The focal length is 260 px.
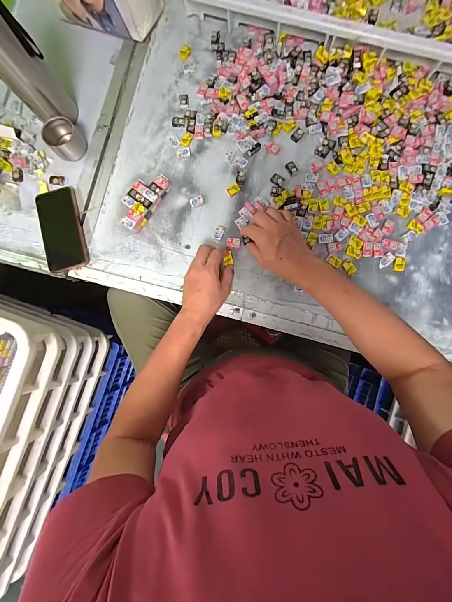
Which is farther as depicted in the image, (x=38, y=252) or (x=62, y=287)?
(x=62, y=287)

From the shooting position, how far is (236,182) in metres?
0.516

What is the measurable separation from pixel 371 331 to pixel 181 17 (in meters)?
0.732

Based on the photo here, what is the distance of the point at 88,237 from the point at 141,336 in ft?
0.752

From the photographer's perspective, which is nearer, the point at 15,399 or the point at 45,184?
the point at 15,399

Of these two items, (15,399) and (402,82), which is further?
(402,82)

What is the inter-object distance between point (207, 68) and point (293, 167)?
27.9cm

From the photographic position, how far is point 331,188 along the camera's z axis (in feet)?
1.655

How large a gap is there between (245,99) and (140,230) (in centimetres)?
32.7

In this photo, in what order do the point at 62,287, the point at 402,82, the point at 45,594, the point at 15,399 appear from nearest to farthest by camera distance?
the point at 45,594, the point at 15,399, the point at 402,82, the point at 62,287

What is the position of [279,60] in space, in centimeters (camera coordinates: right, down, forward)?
(10.3, -46.3, 50.7)

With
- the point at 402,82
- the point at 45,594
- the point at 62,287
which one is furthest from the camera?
the point at 62,287

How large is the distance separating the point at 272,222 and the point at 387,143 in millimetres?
295

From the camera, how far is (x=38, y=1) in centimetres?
54.5

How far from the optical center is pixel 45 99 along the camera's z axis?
0.491 m

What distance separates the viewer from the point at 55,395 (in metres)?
0.548

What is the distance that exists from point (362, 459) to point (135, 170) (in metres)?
0.594

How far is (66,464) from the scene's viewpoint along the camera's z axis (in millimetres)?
664

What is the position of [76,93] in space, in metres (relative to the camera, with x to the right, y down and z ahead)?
(-0.312, -0.434, 0.551)

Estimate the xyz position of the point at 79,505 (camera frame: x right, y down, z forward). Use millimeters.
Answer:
(-140, 196, 251)

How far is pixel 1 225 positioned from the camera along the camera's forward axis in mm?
541

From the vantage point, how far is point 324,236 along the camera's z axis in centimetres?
49.5

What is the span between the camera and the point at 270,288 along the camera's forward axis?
0.501m
